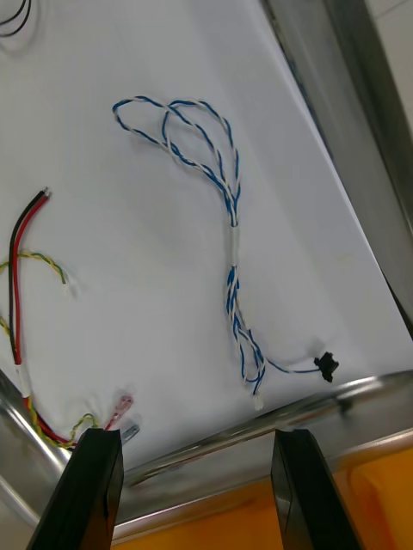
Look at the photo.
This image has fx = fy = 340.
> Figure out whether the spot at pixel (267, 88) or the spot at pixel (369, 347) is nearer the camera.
spot at pixel (267, 88)
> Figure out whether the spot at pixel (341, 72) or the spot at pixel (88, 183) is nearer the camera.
spot at pixel (341, 72)
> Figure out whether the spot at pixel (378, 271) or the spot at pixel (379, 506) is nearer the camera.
spot at pixel (378, 271)
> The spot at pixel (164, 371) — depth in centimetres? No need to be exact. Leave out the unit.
19
